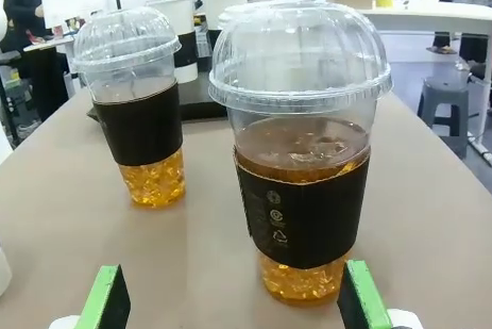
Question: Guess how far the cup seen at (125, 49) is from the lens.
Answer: It's roughly 10.8 inches from the lens.

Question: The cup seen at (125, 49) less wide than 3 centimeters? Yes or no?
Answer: No

